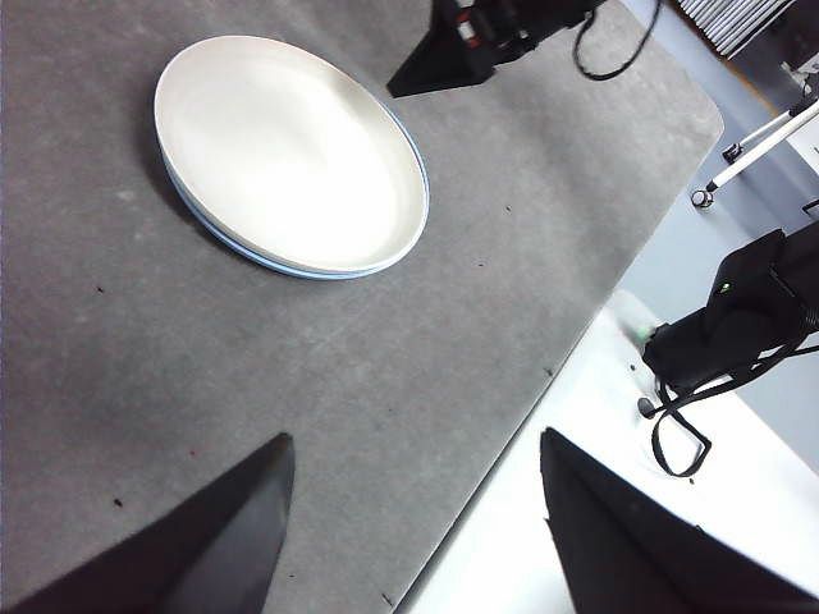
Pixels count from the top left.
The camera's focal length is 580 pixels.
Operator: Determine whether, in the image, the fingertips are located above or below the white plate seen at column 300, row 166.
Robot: Below
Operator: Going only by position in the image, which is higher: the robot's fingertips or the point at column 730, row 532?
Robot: The robot's fingertips
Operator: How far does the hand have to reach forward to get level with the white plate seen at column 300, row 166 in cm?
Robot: Around 35.1 centimeters
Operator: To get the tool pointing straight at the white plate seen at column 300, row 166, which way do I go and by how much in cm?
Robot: 9.2 centimeters left; 1.6 centimeters up
